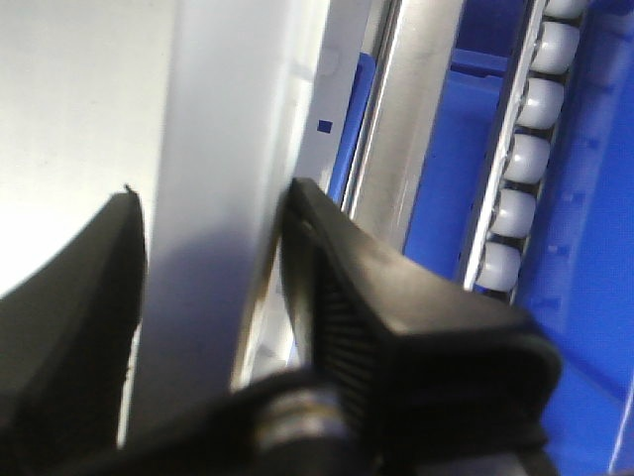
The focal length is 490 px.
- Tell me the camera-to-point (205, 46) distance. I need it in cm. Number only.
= 8.7
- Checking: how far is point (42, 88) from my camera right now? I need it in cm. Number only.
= 25.5
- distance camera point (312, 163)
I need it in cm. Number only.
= 28.8
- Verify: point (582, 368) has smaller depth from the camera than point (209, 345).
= no
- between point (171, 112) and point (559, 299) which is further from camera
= point (559, 299)
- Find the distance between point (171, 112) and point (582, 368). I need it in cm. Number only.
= 22.7
